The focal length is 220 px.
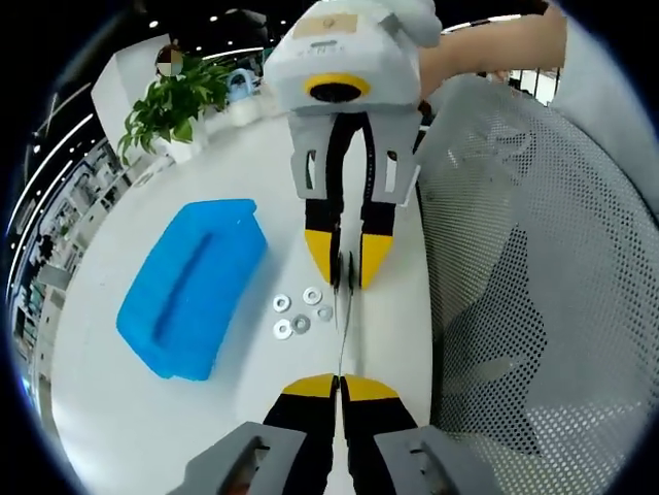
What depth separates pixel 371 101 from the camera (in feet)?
0.28

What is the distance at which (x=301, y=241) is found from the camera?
21.8 centimetres

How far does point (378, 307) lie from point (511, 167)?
6.87 inches

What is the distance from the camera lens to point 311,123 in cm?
11.6

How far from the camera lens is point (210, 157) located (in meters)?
0.43

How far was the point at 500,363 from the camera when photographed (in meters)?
0.11

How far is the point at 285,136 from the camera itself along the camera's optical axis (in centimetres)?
40.4

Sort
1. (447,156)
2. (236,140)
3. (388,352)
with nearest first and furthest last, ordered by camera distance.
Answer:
(388,352) → (447,156) → (236,140)

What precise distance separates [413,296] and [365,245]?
0.06 meters

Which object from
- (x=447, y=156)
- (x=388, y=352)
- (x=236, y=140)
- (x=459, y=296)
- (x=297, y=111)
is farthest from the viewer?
(x=236, y=140)

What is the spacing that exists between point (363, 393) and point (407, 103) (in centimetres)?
14.4

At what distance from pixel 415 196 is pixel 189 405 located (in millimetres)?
325

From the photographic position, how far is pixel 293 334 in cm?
16.5

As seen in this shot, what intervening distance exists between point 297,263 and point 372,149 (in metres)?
0.12

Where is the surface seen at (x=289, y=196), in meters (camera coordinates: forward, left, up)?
(0.265, 0.067, 0.094)

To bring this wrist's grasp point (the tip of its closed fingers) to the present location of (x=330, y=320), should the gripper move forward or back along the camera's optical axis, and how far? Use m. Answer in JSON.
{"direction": "forward", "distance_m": 0.053}

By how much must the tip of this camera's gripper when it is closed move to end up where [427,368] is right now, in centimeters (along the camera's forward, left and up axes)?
(2.1, -5.9, -1.3)

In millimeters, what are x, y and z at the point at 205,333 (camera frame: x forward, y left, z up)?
(142, 108, -51)

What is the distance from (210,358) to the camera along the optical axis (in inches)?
5.86

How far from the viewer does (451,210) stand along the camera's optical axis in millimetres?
203

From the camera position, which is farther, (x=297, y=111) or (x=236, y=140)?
(x=236, y=140)

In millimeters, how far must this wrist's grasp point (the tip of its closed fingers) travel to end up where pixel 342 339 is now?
43

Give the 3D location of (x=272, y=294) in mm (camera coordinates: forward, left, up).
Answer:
(188, 62, -23)

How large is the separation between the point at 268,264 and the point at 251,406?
0.13 meters

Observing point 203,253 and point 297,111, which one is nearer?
point 297,111

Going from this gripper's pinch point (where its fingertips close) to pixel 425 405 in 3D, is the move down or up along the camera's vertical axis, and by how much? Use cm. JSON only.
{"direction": "down", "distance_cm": 3.7}

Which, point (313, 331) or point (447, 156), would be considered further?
point (447, 156)
